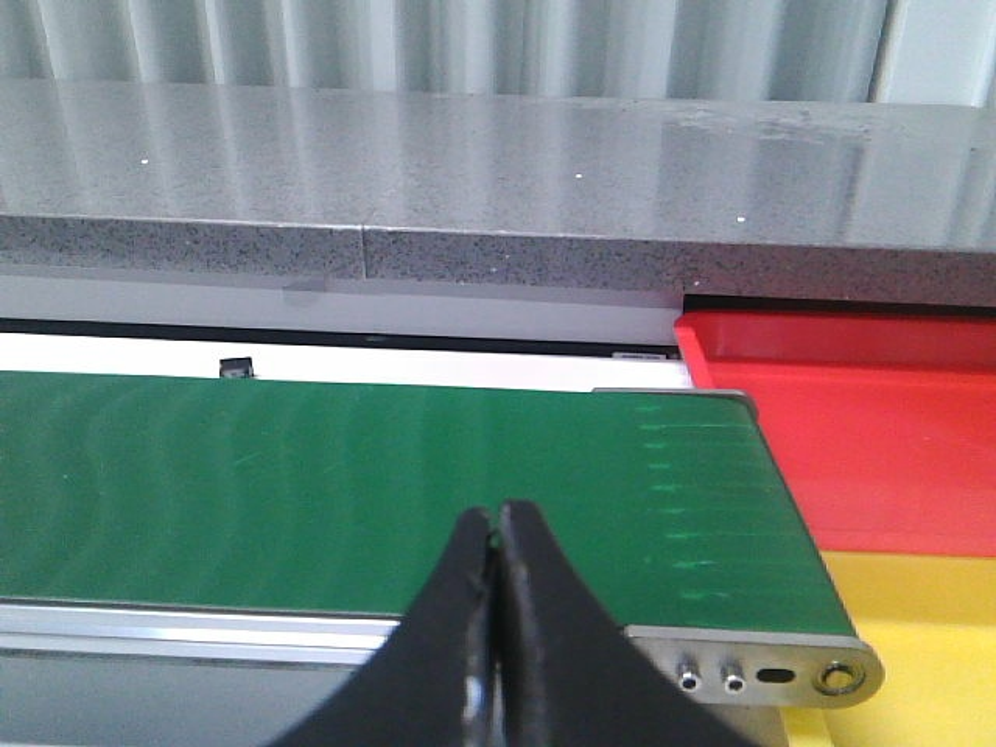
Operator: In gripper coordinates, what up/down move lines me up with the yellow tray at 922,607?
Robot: The gripper should go 0.148 m down.
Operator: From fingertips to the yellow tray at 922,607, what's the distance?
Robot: Close to 0.293 m.
